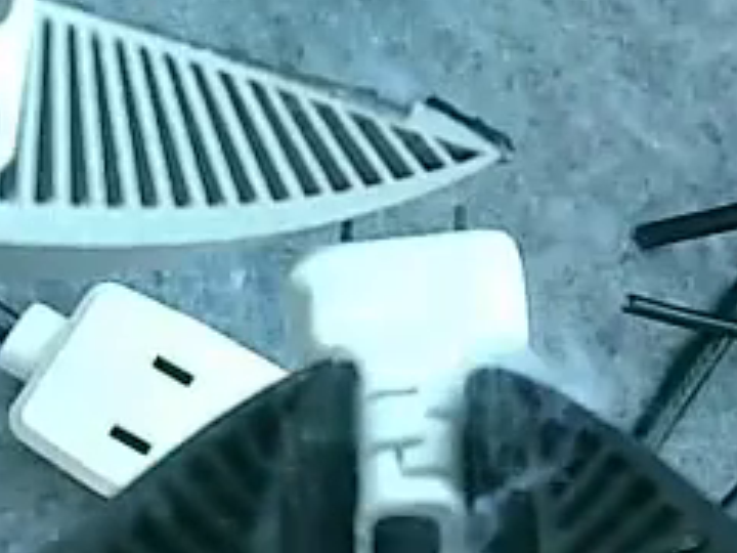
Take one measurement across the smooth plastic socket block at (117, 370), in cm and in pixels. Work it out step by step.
Real size ~ 3.1 cm
Endpoints: (20, 439), (191, 319)
Size in pixels = sqrt((191 - 20)**2 + (439 - 319)**2) = 209 px
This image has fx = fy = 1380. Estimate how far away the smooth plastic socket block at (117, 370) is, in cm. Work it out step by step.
Distance = focal length * real size / size in pixels = 1380 * 3.1 / 209 = 20.5 cm
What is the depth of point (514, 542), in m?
0.112
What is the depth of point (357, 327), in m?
0.127
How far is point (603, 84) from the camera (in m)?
0.249
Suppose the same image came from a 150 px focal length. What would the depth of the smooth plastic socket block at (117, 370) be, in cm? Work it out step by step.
Distance = focal length * real size / size in pixels = 150 * 3.1 / 209 = 2.2 cm
